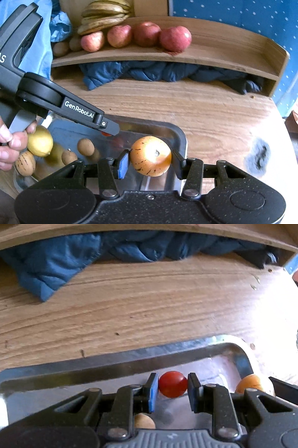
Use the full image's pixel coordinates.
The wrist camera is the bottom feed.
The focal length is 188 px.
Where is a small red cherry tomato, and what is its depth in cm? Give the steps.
Location: (172, 383)
Opposite edges: (172, 370), (172, 398)
Apparent span = 398 − 370 = 28 px
True span ≈ 2.3 cm
Distance from the camera = focal length × true span ÷ apparent span = 188 × 2.3 ÷ 28 = 15.4 cm
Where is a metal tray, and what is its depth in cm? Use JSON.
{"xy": [120, 359], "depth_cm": 16.6}
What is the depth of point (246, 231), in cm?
25.3
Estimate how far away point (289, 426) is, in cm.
5.6
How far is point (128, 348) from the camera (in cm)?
18.9
